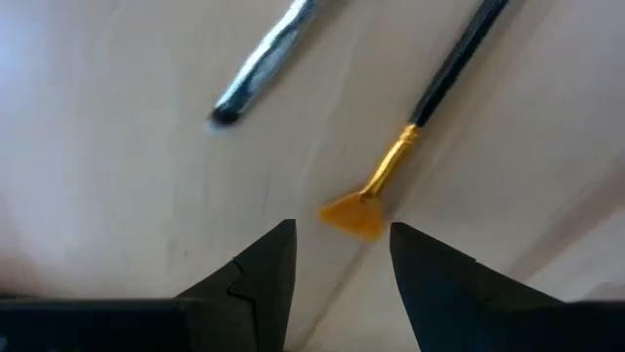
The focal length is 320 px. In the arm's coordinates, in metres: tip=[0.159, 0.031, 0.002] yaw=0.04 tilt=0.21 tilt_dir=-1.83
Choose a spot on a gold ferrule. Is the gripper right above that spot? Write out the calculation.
Gold ferrule: at (400, 150)
Where the gripper would land: (344, 220)
Error right in the picture ≈ 0.016 m
Error up in the picture ≈ 0.029 m
Picture right, in the arm's axes = (cos(yaw), sin(yaw)) = (cos(0.04), sin(0.04)) = (0.999, 0.040)
Picture up, in the arm's axes = (-sin(yaw), cos(yaw)) = (-0.040, 0.999)
Move = error right × picture right + error up × picture up = 0.016 × (0.999, 0.040) + 0.029 × (-0.040, 0.999) = (0.015, 0.030) m
New position = tip + move = (0.159, 0.031) + (0.015, 0.030) = (0.174, 0.061) m
Length of the move = √(0.015² + 0.030²) = 0.034 m
Lined up (within 0.02 m)? 0.034 ≥ 0.02, so no
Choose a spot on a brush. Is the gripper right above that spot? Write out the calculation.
Brush: at (264, 64)
Where the gripper would land: (344, 220)
Error right in the picture ≈ -0.024 m
Error up in the picture ≈ 0.056 m
Picture right, in the arm's axes = (cos(yaw), sin(yaw)) = (cos(0.04), sin(0.04)) = (0.999, 0.040)
Picture up, in the arm's axes = (-sin(yaw), cos(yaw)) = (-0.040, 0.999)
Move = error right × picture right + error up × picture up = -0.024 × (0.999, 0.040) + 0.056 × (-0.040, 0.999) = (-0.026, 0.055) m
New position = tip + move = (0.159, 0.031) + (-0.026, 0.055) = (0.133, 0.086) m
Length of the move = √((-0.026)² + 0.055²) = 0.061 m
Lined up (within 0.02 m)? 0.061 ≥ 0.02, so no
